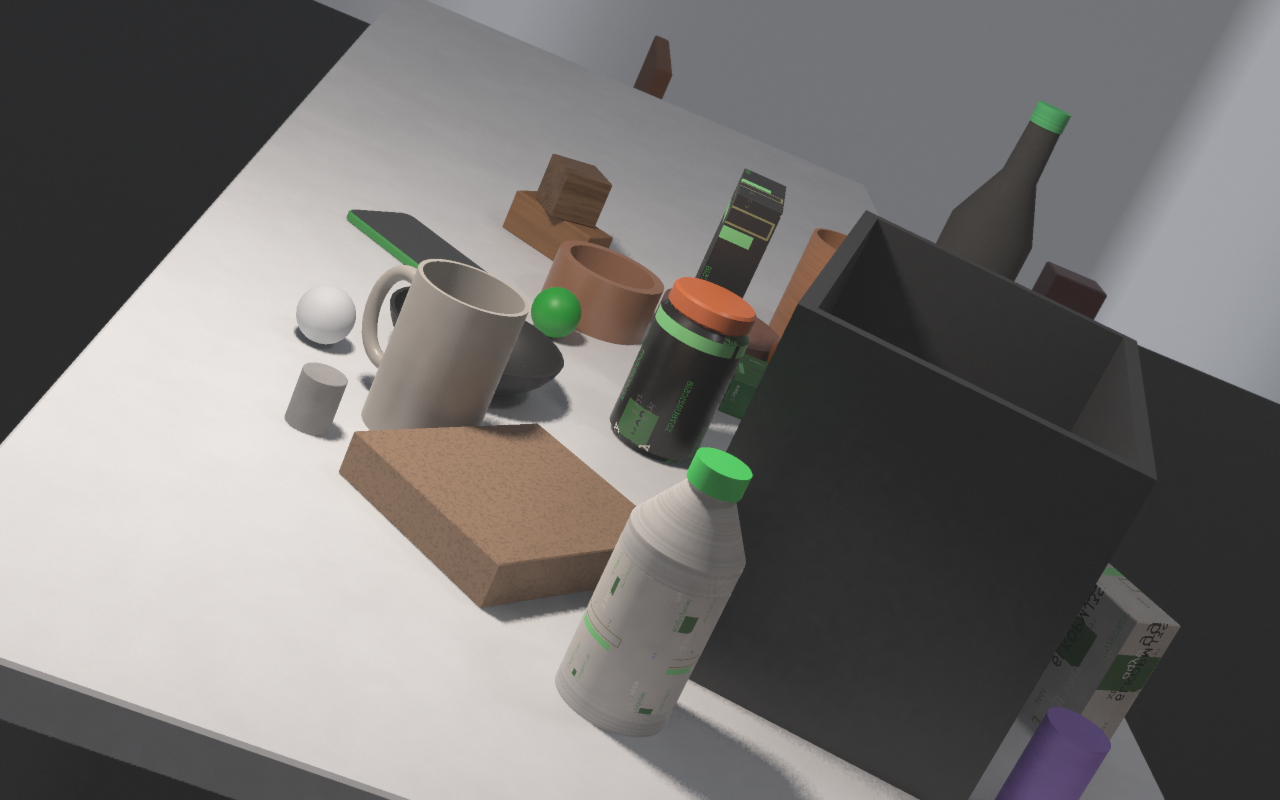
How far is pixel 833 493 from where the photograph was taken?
0.881 meters

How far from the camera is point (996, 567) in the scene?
871 millimetres

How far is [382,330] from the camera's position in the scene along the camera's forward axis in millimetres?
1199

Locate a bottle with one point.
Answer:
[658, 600]

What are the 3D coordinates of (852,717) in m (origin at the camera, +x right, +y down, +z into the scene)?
(0.116, 0.173, 0.913)

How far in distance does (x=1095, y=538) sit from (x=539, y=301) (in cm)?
57.0

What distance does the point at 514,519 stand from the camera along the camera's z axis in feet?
3.120

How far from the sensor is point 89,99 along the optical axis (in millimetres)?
3741

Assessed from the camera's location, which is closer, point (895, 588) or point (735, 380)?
point (895, 588)

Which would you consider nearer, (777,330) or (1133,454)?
(1133,454)

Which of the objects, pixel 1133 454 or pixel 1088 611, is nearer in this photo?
pixel 1133 454

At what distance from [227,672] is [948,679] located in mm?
376

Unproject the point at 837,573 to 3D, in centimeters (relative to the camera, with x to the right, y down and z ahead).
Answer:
(10.5, 9.2, 89.3)

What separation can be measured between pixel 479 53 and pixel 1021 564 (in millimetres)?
1448

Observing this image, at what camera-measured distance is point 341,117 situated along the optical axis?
64.46 inches

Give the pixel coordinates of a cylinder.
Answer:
(316, 399)

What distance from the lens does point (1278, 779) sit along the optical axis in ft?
10.089

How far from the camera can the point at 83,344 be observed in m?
2.683

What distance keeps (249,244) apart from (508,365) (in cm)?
21.5
